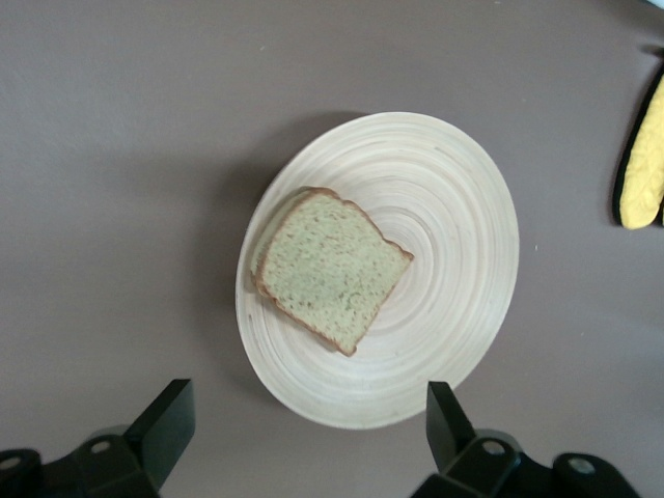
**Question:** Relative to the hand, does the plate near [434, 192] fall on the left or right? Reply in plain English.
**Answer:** Measured against the claw, the plate near [434, 192] lies right.

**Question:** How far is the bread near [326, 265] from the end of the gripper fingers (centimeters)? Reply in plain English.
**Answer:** The gap from the gripper tips to the bread near [326, 265] is around 18.9 centimeters.

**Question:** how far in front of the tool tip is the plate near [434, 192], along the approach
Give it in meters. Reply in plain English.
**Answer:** Looking down the gripper's axis, the fingertips are behind the plate near [434, 192] by 0.249 meters.

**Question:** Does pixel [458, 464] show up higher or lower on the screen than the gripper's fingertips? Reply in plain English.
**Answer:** Pixel [458, 464] is lower in the picture.

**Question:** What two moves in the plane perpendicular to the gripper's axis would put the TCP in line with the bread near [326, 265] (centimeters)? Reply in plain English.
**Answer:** In the gripper's frame, pointing the fingers straight at the bread near [326, 265] calls for a shift of 0.2 centimeters right and 3.6 centimeters up.

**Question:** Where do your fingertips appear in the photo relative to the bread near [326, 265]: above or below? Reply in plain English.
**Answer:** In the photo, the fingertips are below the bread near [326, 265].

